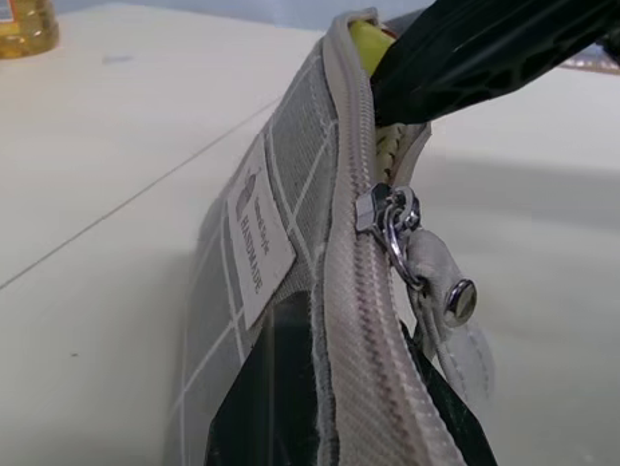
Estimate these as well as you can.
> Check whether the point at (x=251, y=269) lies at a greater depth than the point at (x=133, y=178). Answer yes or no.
no
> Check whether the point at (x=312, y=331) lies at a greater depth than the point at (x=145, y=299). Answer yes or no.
no
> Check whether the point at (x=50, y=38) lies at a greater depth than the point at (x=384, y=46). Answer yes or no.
yes
